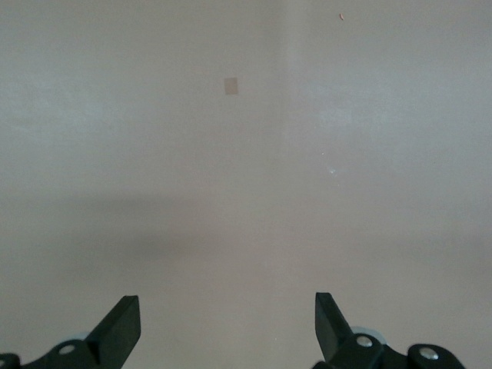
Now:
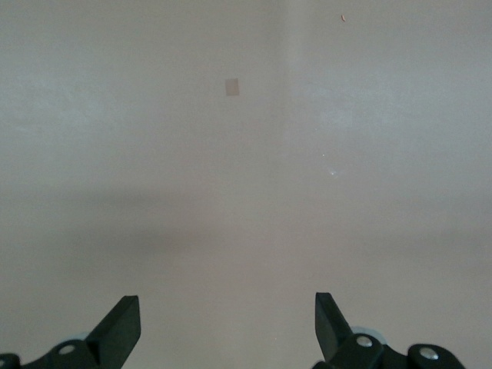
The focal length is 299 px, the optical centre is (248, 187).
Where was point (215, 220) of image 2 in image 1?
[215, 219]
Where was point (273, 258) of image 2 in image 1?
[273, 258]
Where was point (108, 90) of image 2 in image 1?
[108, 89]
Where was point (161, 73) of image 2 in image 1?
[160, 72]
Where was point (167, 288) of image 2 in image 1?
[167, 288]
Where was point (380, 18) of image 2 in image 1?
[378, 17]
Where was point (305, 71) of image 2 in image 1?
[304, 69]
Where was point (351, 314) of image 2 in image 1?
[352, 313]
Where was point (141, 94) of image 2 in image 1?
[141, 94]
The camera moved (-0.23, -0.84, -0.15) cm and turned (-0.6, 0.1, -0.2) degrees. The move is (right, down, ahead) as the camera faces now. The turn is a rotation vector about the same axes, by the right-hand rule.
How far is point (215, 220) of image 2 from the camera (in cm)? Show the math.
In image 1: (215, 219)
Lens distortion: small
Without the rotation = (215, 219) rotated by (0.6, -0.1, 0.2) degrees = (214, 216)
Shift in y = 216 - 220 = -4 px, too small to triangulate
Estimated depth ~ 57.9 cm
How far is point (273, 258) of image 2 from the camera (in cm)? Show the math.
In image 1: (273, 258)
Lens distortion: small
Without the rotation = (273, 258) rotated by (0.6, -0.1, 0.2) degrees = (272, 255)
Shift in y = 255 - 258 = -3 px, too small to triangulate
Estimated depth ~ 59.3 cm
